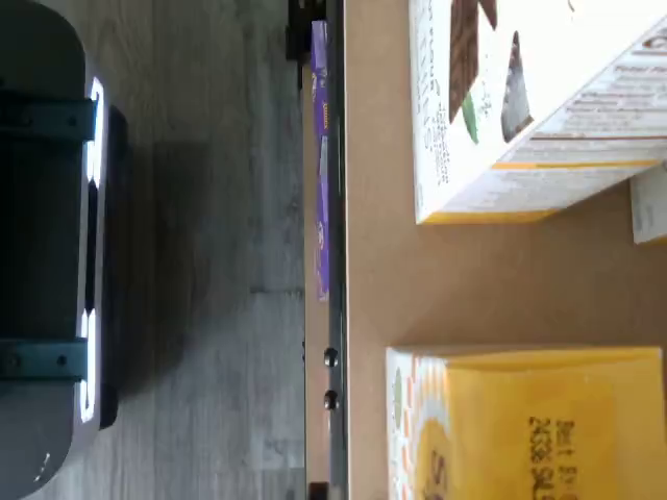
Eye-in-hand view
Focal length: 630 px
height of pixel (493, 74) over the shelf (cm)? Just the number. 11.0
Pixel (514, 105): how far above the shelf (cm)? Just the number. 12.1
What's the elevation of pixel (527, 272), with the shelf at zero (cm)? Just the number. 0.0
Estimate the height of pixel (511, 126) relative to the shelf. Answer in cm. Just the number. 11.7
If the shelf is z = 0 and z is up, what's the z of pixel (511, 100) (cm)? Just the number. 12.0
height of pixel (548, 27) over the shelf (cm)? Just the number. 14.2
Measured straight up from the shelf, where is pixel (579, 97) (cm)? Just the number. 14.3
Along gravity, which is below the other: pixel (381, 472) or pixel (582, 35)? pixel (381, 472)
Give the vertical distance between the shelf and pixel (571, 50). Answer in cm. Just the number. 15.0
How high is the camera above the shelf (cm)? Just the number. 25.7
